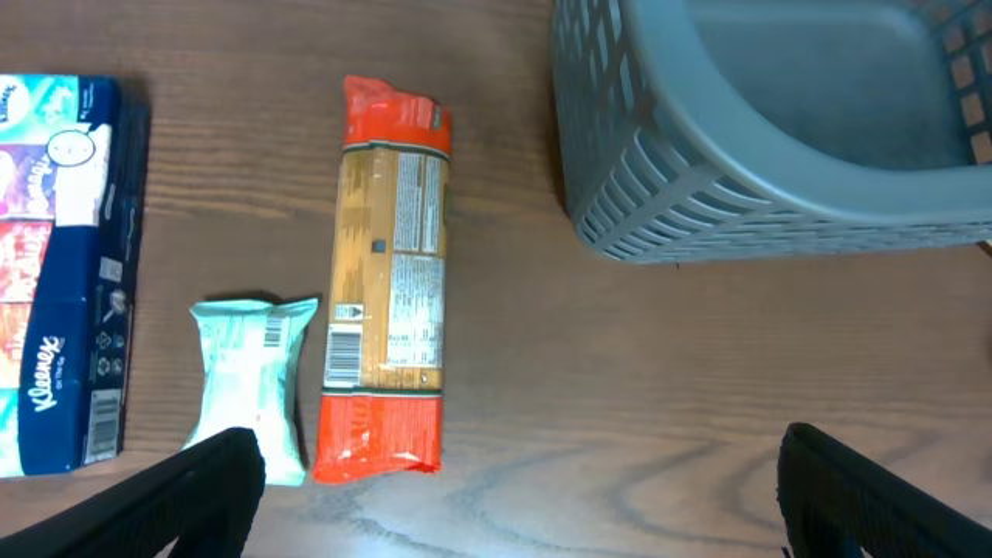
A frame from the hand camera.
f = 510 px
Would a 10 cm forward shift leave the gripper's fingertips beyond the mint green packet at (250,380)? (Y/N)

N

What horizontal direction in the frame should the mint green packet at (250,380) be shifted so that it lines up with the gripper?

right

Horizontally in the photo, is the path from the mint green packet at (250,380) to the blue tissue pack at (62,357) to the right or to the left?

left

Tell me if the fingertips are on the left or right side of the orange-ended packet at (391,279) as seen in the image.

right

